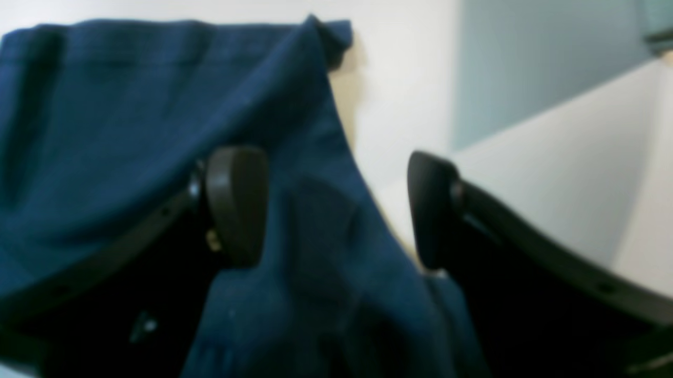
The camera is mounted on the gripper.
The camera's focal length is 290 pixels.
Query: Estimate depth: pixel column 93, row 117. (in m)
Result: about 0.132 m
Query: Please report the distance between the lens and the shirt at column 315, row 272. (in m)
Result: about 0.119 m
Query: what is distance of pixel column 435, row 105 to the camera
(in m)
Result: about 0.149 m
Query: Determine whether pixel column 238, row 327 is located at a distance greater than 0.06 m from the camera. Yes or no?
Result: yes
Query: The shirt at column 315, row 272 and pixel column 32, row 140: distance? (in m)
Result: about 0.142 m
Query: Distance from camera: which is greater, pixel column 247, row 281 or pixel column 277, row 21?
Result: pixel column 277, row 21
